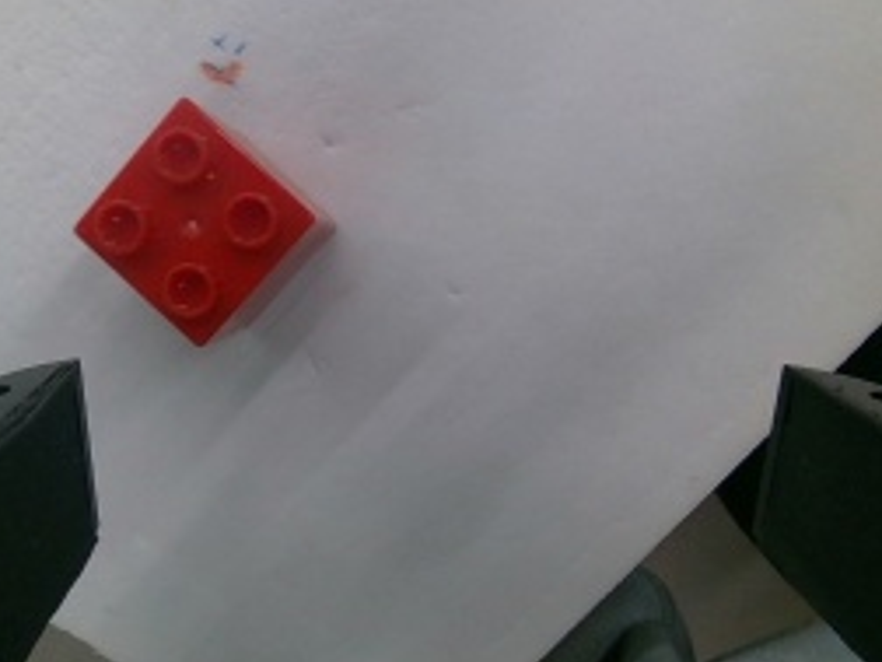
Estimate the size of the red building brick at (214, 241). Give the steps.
Physical span ≈ 3.1 cm
Edges: (126, 163), (265, 286)
Apparent span = √((265 - 126)² + (286 - 163)²) = 186 px
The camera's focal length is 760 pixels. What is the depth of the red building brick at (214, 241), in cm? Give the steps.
Distance from the camera = focal length × physical span / apparent span = 760 × 3.1 / 186 = 12.7 cm
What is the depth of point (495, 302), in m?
0.156
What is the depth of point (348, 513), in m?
0.163
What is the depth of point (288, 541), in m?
0.165
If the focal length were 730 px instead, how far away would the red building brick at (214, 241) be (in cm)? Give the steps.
Distance from the camera = focal length × physical span / apparent span = 730 × 3.1 / 186 = 12.2 cm
